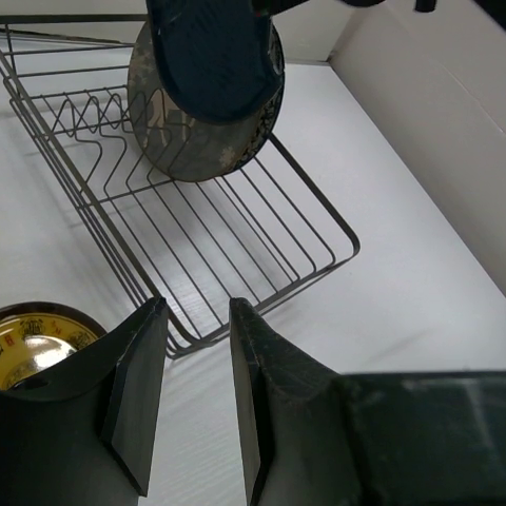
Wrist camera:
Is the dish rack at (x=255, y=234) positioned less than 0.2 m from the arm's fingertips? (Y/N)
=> N
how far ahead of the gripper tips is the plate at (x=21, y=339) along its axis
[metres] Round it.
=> 0.10 m
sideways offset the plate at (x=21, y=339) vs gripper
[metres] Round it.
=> Left: 0.17 m
